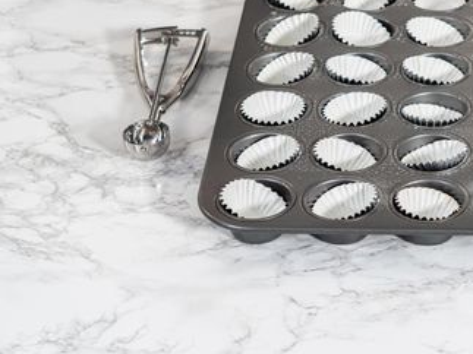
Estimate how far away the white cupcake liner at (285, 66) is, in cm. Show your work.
Endpoints: (256, 79), (314, 59)
True size ≈ 5.0 cm
Size in the image = √((314 − 256)² + (79 − 59)²) = 61 px
Focal length ≈ 1720 px
Depth = focal length × true size / size in the image = 1720 × 5.0 / 61 = 141.0 cm
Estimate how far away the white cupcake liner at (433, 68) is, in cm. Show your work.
Endpoints: (401, 67), (464, 74)
True size ≈ 5.0 cm
Size in the image = √((464 − 401)² + (74 − 67)²) = 63 px
Depth = focal length × true size / size in the image = 1720 × 5.0 / 63 = 136.5 cm
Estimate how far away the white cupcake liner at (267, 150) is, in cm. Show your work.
Endpoints: (235, 161), (299, 145)
True size ≈ 4.9 cm
Size in the image = √((299 − 235)² + (161 − 145)²) = 66 px
Depth = focal length × true size / size in the image = 1720 × 4.9 / 66 = 127.7 cm
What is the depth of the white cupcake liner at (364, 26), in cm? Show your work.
Endpoints: (331, 26), (390, 32)
True size ≈ 4.9 cm
Size in the image = √((390 − 331)² + (32 − 26)²) = 59 px
Depth = focal length × true size / size in the image = 1720 × 4.9 / 59 = 142.8 cm
